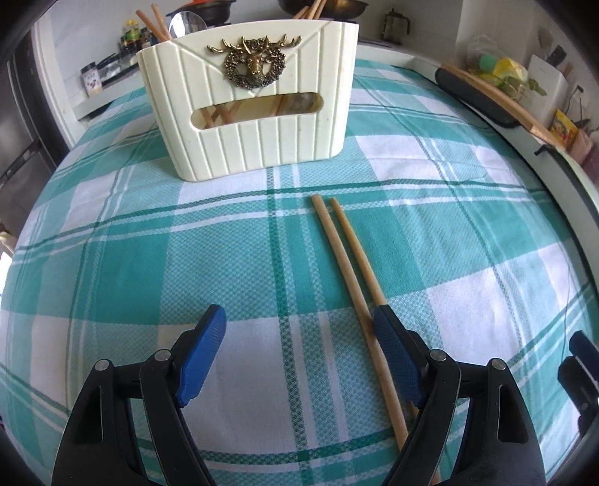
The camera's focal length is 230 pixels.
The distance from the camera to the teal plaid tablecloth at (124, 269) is 137 mm.
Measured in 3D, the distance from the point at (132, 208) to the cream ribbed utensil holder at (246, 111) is 133 mm.
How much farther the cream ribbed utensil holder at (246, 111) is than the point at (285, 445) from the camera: 59 mm.
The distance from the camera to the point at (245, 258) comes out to 143 mm.
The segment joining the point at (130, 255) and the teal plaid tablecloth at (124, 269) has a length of 13 mm.
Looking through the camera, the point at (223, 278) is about 136 mm away.
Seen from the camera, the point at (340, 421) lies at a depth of 92 mm.
